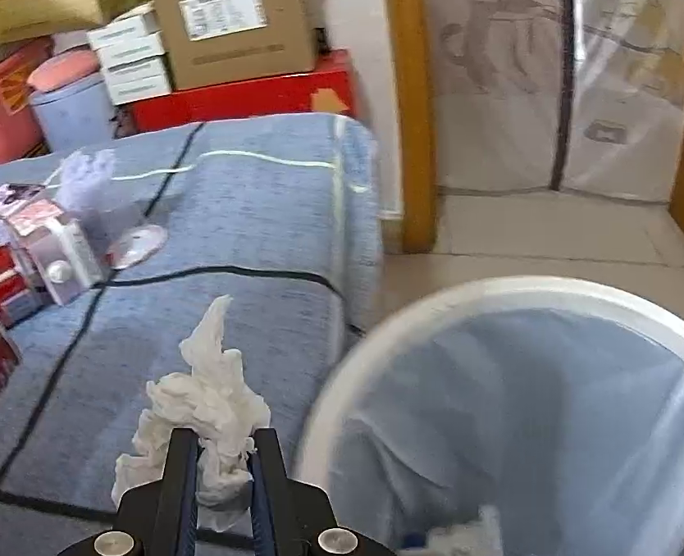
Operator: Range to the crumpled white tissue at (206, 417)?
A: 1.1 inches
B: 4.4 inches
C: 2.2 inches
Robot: B
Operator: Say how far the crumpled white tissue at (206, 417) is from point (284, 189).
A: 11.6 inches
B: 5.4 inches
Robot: A
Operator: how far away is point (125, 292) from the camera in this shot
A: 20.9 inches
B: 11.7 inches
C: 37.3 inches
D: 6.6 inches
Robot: B
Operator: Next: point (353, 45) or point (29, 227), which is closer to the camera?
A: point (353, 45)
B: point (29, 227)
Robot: B
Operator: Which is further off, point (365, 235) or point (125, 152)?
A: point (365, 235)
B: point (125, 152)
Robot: B
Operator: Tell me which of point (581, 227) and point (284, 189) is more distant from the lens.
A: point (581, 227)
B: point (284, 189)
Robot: A
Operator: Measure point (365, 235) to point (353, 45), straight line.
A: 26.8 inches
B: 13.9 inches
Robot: A
